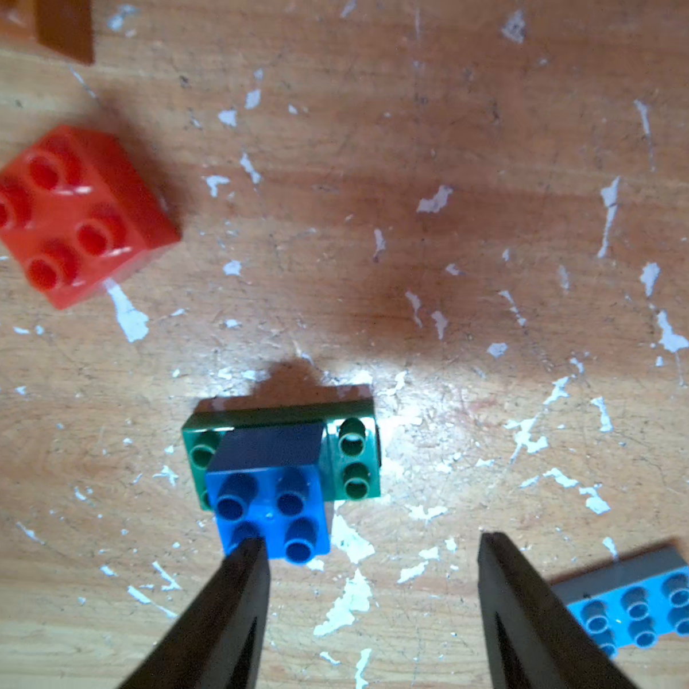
Operator: Please report the left/right offset of the blue brick near (632, 601) from the gripper. In millimeters, please.
Robot: 99 mm to the right
Operator: camera to the blue brick near (632, 601) distance pls
In millimeters, please.
Robot: About 149 mm
